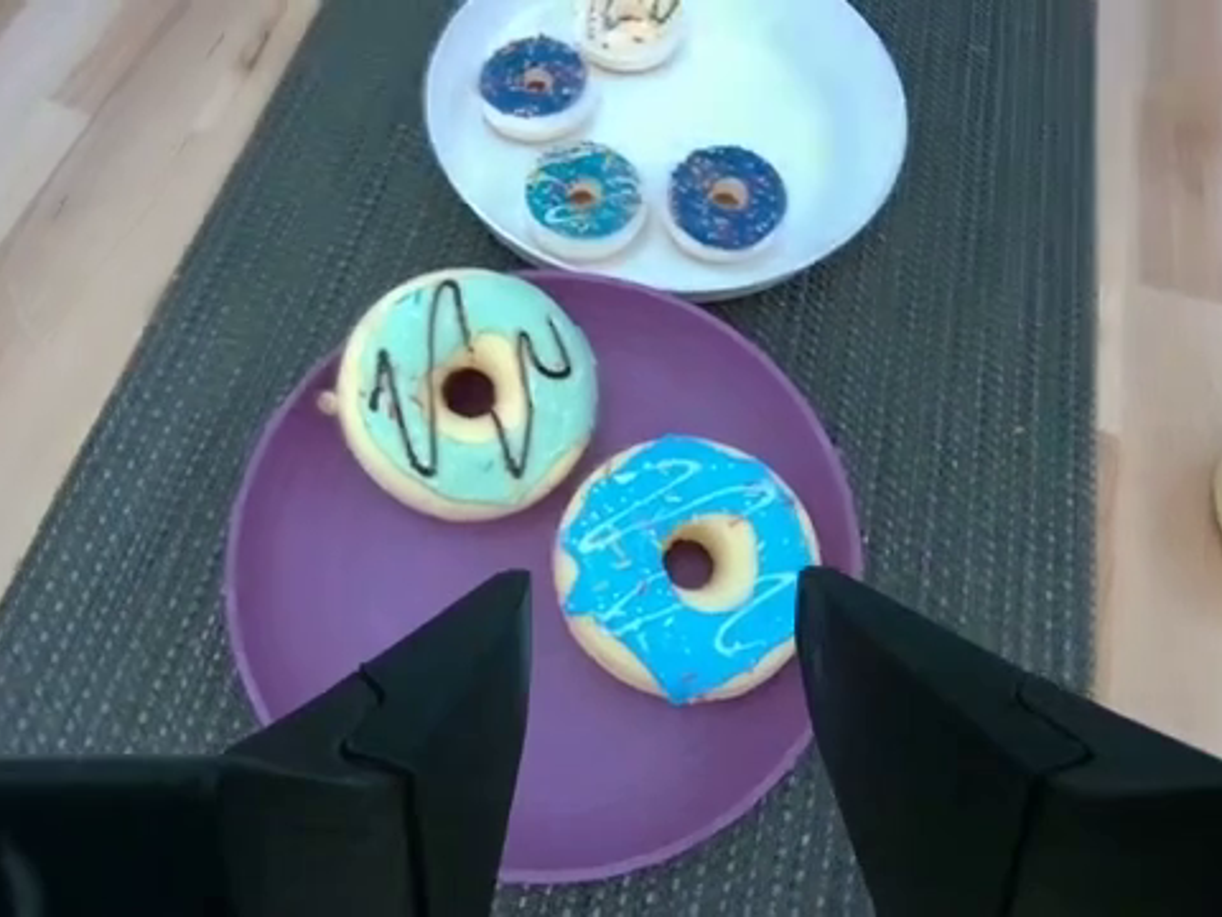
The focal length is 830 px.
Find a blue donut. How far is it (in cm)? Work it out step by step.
Location: (729, 199)
Edges: (670, 198), (785, 198)
Apparent size = 785 - 670 = 115 px
Real size ≈ 4.5 cm
Distance from the camera = focal length × real size / apparent size = 830 × 4.5 / 115 = 32.5 cm
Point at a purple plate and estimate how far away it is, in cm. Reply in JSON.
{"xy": [645, 775], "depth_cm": 24.6}
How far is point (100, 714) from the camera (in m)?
0.256
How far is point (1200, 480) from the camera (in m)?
0.302
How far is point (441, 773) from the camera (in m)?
0.068
